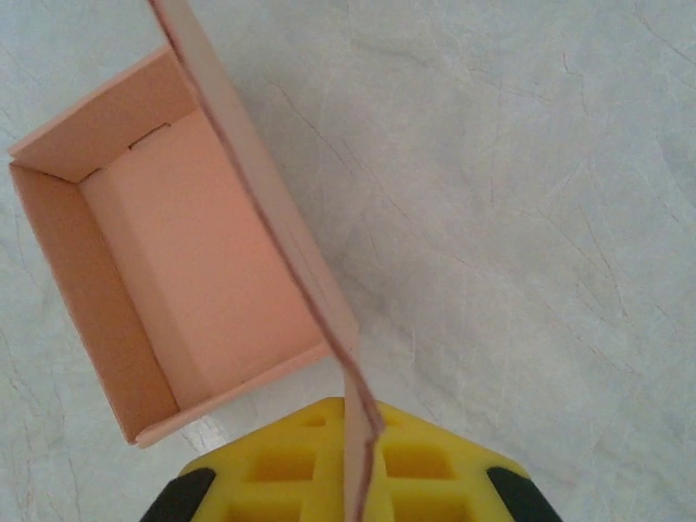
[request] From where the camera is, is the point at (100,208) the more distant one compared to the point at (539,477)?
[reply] yes
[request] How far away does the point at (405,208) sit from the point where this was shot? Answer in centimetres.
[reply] about 21 cm
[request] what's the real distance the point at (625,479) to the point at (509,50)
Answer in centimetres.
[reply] about 21 cm
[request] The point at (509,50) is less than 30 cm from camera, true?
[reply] yes
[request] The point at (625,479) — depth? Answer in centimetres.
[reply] about 19 cm
